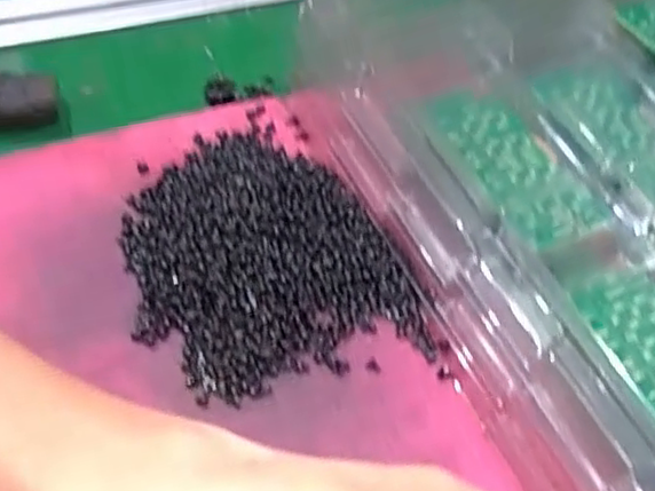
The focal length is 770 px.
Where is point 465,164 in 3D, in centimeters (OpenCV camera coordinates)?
(6.3, -3.7, 35.0)

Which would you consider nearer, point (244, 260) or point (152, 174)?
point (244, 260)

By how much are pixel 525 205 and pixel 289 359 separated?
0.400 feet

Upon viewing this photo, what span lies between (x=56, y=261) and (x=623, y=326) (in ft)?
0.788

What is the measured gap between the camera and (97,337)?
1.053 feet

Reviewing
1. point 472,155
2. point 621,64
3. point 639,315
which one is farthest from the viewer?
point 621,64

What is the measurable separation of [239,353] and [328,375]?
37 mm

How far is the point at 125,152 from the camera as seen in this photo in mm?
382

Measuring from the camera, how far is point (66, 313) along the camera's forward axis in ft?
1.074

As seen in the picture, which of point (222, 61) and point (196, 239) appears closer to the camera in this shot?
point (196, 239)

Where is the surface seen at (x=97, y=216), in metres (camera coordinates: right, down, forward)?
(-0.104, -0.013, 0.357)

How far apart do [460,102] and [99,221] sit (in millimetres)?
181

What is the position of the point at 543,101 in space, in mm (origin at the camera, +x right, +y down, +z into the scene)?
(109, -73, 385)

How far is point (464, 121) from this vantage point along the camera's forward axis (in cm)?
36.7

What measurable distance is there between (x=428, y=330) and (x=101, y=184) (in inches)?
6.57

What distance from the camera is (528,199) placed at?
0.338m

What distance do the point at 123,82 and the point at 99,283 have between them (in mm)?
135

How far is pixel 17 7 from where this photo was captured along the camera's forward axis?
1.495 feet

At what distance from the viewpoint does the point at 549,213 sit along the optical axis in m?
0.333

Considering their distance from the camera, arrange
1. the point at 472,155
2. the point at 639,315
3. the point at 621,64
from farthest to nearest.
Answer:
the point at 621,64, the point at 472,155, the point at 639,315

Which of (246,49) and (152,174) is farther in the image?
(246,49)

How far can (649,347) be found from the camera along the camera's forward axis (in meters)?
0.302

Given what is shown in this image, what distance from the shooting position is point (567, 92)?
39.4 cm
